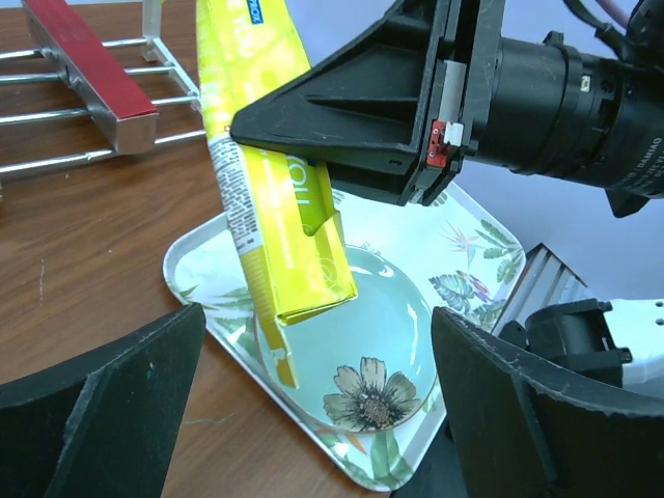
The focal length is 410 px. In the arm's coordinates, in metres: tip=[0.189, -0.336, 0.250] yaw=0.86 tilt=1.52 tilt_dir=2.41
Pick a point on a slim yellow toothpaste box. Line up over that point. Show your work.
Slim yellow toothpaste box: pixel (284, 220)
Spot straight below the gripper: (291, 353)
Offset right in the image ≈ -0.015 m
Offset up in the image ≈ 0.044 m
Image right, in the arm's axes = (cos(yaw), sin(yaw)) = (cos(0.86), sin(0.86)) = (0.652, 0.758)
Image up, in the arm's axes = (-sin(yaw), cos(yaw)) = (-0.758, 0.652)
Move = offset right · image right + offset up · image up = -0.015 · (0.652, 0.758) + 0.044 · (-0.758, 0.652) = (-0.043, 0.017) m
Goal = tip + move = (0.189, -0.336) + (-0.043, 0.017) = (0.146, -0.319) m
Distance to move = √((-0.043)² + 0.017²) = 0.046 m
Lined up to begin with (within 0.02 m)? 0.046 ≥ 0.02, so no
